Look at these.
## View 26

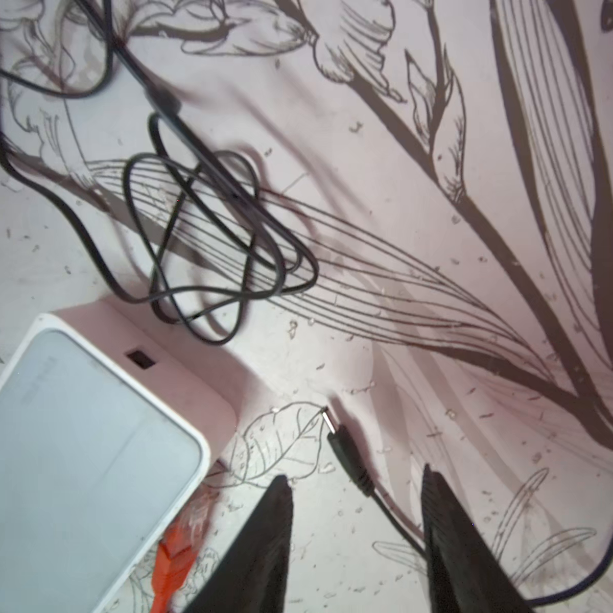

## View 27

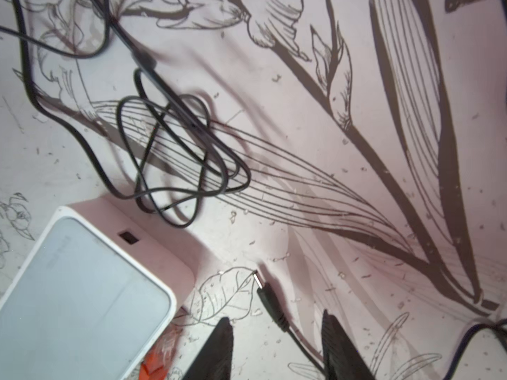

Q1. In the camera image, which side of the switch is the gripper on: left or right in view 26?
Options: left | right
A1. right

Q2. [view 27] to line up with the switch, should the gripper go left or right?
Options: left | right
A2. left

